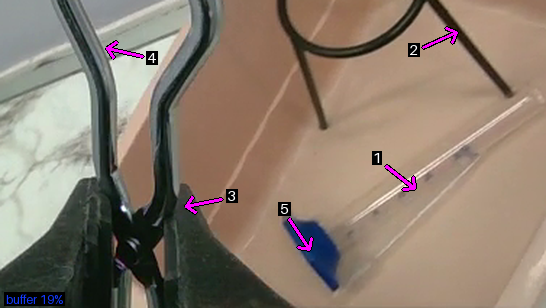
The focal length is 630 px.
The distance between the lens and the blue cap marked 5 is 39cm.
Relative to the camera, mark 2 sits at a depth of 35cm.
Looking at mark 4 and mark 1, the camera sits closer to mark 1.
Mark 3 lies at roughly 12cm from the camera.
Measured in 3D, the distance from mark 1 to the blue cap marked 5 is 8cm.
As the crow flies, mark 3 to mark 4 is 48cm.
